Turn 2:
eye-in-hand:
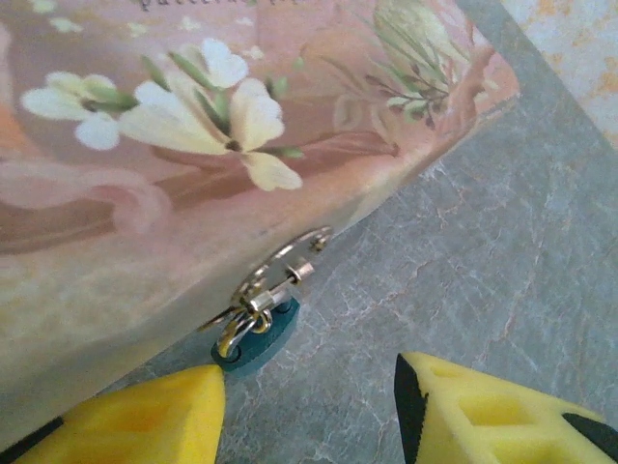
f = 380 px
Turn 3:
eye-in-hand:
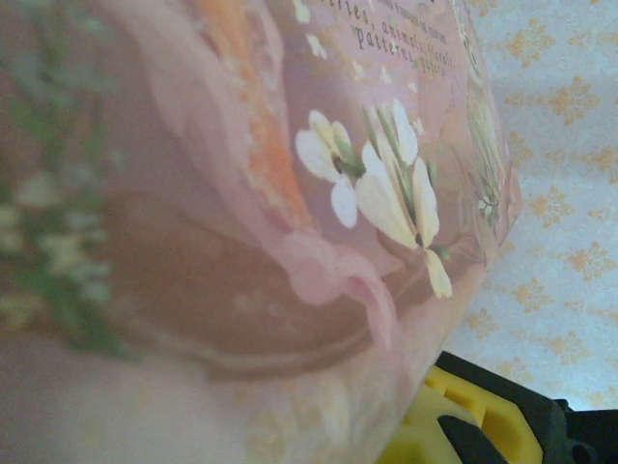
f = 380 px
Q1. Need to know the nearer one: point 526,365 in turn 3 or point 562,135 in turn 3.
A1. Point 562,135 in turn 3.

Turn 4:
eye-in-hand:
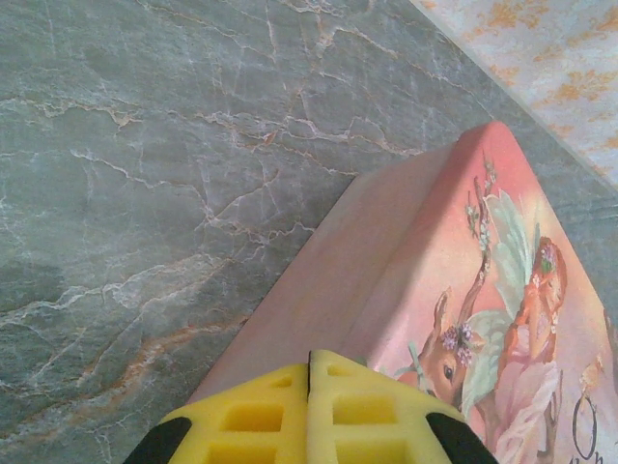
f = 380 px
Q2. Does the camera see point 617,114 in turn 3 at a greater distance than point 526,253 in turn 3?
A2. Nope.

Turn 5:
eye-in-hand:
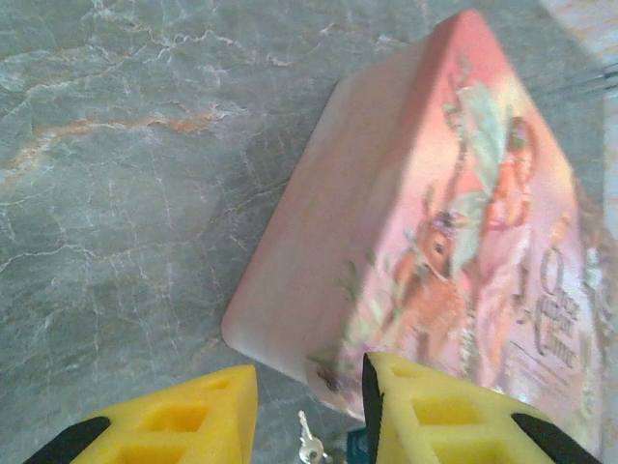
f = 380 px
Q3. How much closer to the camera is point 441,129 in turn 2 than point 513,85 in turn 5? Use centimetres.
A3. 9.5 cm.

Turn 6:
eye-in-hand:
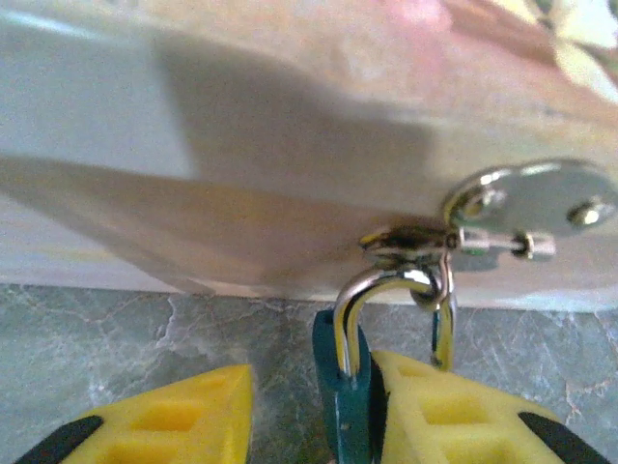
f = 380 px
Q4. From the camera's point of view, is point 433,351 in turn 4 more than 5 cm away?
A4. Yep.

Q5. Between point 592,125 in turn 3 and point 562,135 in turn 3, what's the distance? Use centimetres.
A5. 3.3 cm.

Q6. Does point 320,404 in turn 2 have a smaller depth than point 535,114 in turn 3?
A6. Yep.

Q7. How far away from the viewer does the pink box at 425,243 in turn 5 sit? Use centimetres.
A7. 14.1 cm.

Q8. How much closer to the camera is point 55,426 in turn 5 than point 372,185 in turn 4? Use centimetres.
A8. 5.8 cm.

